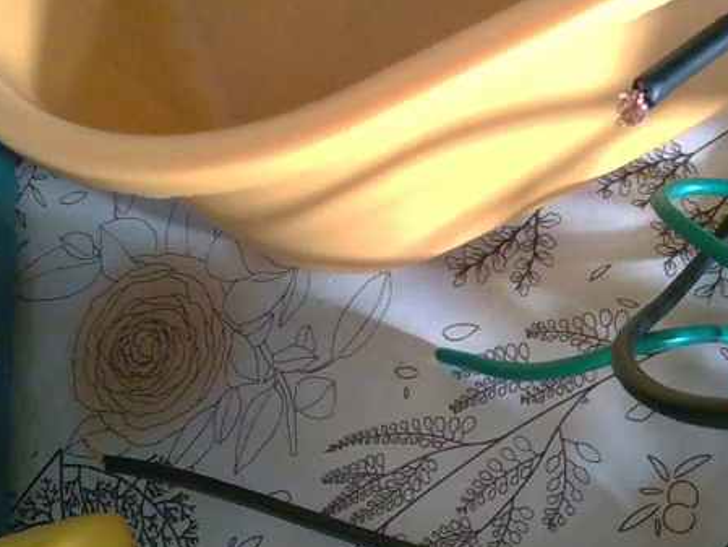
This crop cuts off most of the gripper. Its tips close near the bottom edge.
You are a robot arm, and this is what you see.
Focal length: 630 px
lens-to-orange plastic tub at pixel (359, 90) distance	65 mm
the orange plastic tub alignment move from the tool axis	left 10 mm, then up 64 mm
